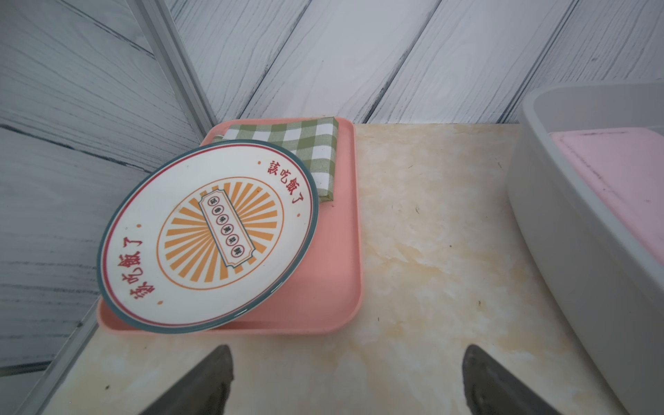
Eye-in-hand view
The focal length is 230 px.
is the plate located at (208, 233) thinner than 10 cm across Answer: No.
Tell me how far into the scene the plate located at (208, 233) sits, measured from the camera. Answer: Roughly 23.0 cm from the viewpoint.
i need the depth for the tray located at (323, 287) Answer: 20.4 cm.
